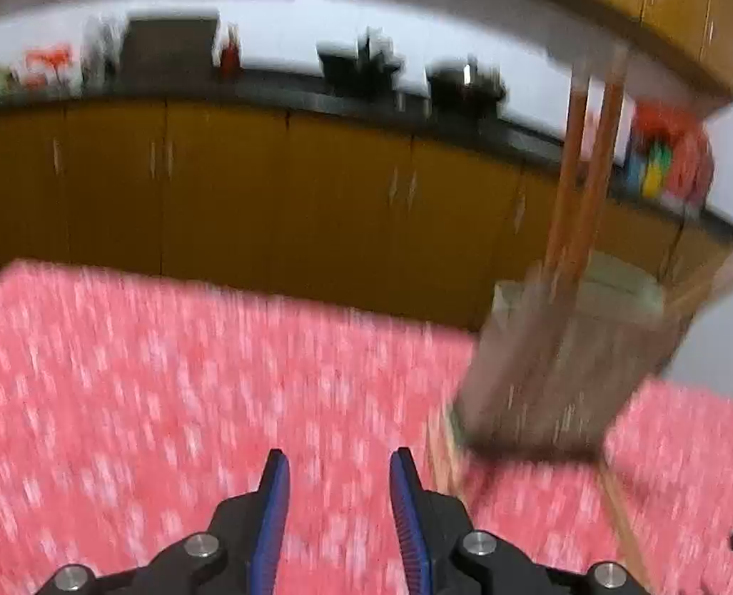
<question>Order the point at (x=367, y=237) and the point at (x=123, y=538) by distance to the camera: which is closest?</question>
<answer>The point at (x=123, y=538).</answer>
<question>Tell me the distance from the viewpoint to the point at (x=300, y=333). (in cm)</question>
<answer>37.8 centimetres.</answer>
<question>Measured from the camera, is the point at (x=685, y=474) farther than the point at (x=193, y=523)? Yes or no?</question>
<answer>Yes.</answer>
